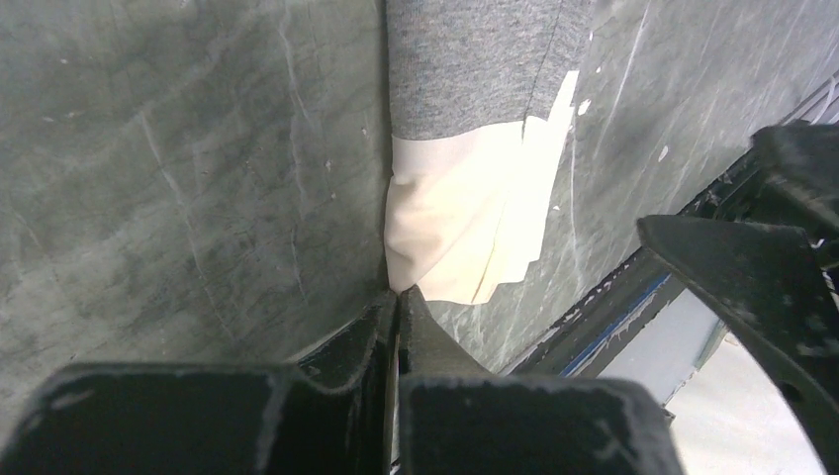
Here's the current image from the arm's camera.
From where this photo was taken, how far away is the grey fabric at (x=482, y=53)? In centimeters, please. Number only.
11.4
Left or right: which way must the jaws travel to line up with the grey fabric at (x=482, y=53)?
right
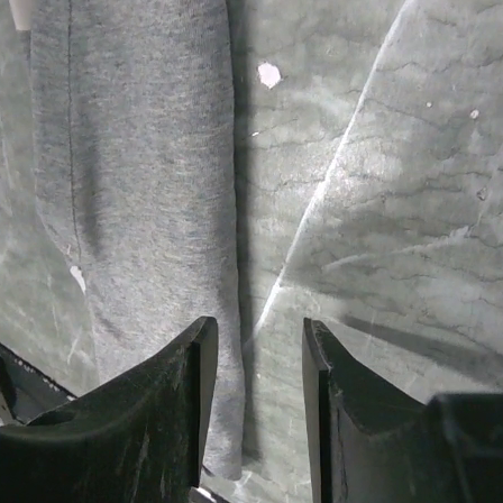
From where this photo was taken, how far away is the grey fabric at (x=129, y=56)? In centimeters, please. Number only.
14.4
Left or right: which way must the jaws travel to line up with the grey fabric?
left
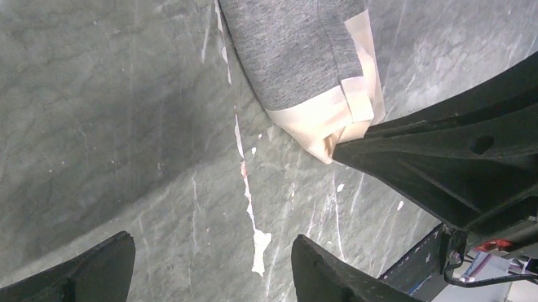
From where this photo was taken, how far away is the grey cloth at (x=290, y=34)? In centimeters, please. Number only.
17.3
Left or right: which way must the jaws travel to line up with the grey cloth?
right
